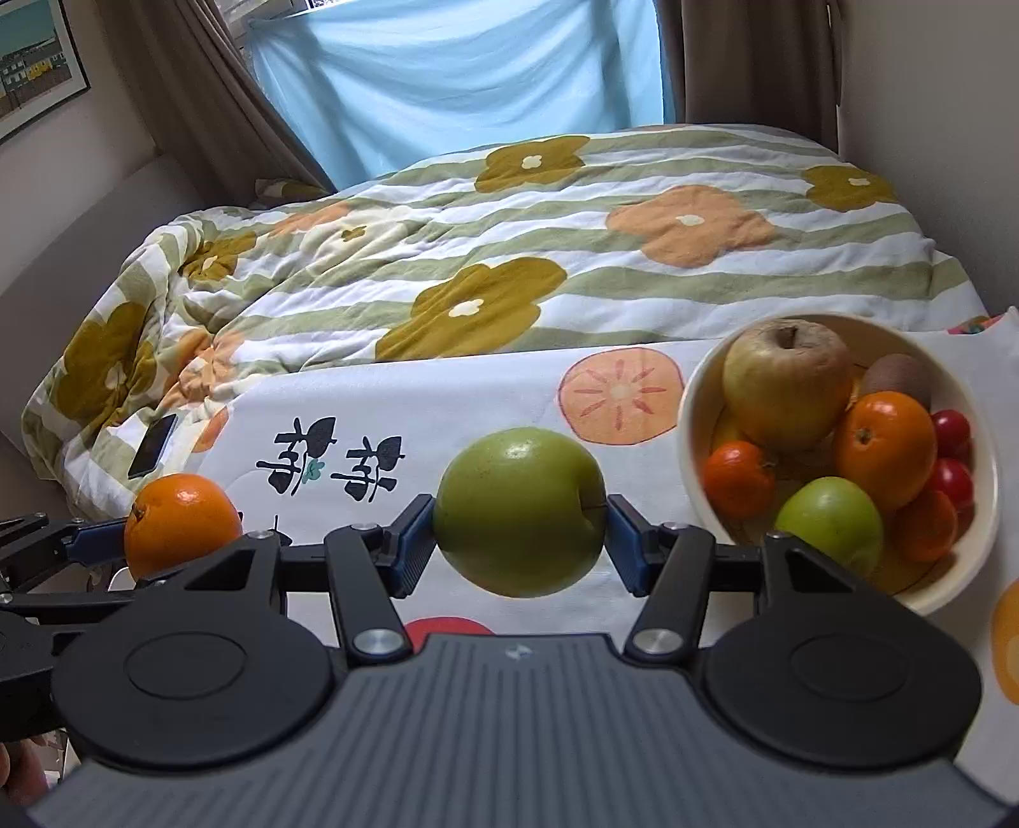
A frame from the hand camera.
To shift a digital zoom from framing the large apple at [787, 372] to framing the green apple at [518, 521], which horizontal direction must the view pan in the image, right or left? Answer: left
If you sort the green apple at [518, 521] and the large apple at [787, 372] by x ascending, which is at index 0, the green apple at [518, 521] or the large apple at [787, 372]? Answer: the green apple
